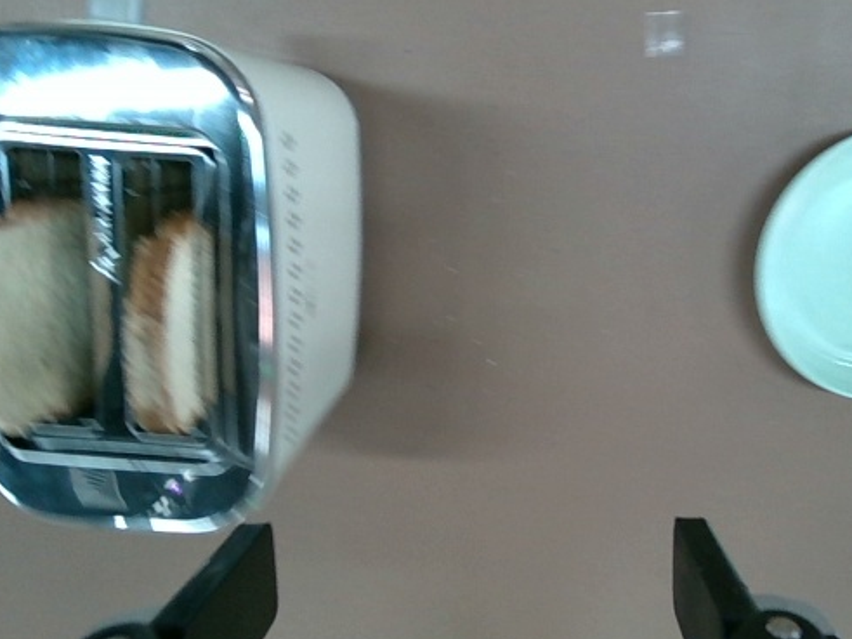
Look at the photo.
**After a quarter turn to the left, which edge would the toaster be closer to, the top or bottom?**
bottom

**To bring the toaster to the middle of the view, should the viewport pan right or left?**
left

